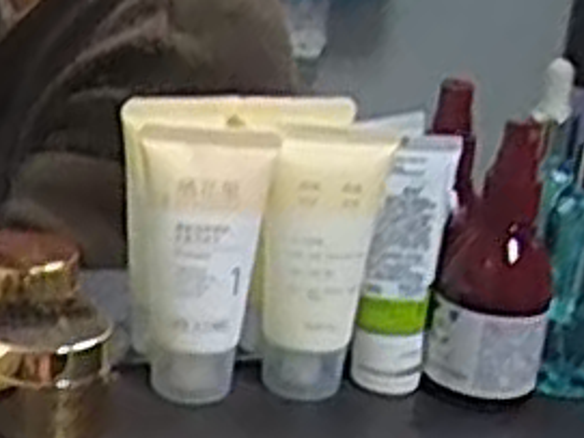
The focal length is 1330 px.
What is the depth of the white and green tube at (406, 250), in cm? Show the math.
Edge pixels: (429, 135), (379, 395)
Real size: about 10.7 cm
Apparent size = sqrt((429 - 379)^2 + (395 - 135)^2) = 265 px
Distance from the camera = focal length * real size / apparent size = 1330 * 10.7 / 265 = 53.7 cm
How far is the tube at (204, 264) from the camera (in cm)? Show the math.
Edge pixels: (213, 128), (158, 396)
Real size: about 10.5 cm
Apparent size = sqrt((213 - 158)^2 + (396 - 128)^2) = 274 px
Distance from the camera = focal length * real size / apparent size = 1330 * 10.5 / 274 = 51.0 cm
